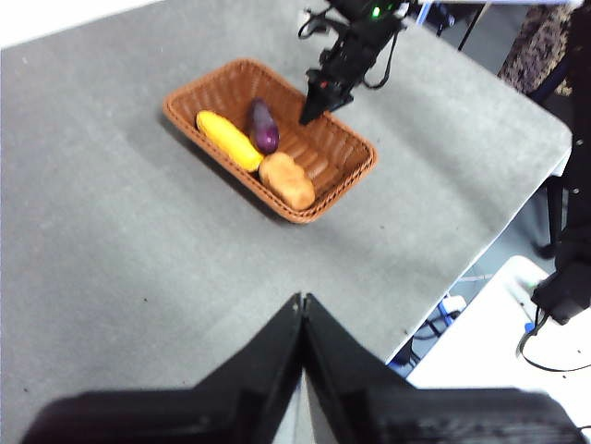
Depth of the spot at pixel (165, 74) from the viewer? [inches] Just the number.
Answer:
28.6
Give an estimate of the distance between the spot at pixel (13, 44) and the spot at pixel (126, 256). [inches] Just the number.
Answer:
18.2
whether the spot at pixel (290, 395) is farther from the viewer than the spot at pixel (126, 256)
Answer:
no
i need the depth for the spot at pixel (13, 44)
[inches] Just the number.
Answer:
27.6
